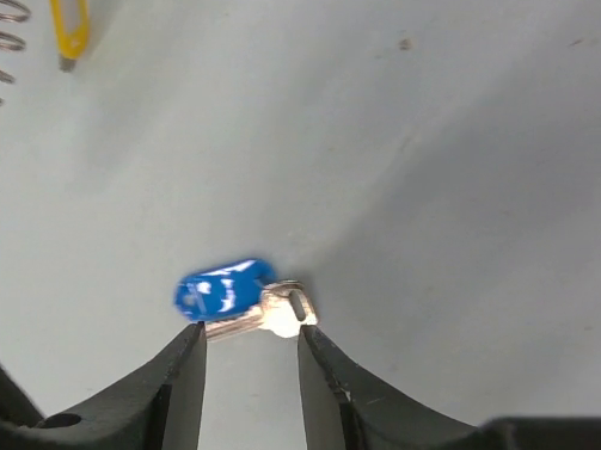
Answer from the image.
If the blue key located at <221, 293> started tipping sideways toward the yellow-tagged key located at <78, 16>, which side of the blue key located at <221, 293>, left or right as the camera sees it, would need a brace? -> left
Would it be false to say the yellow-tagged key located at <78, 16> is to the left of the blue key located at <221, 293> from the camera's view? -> no
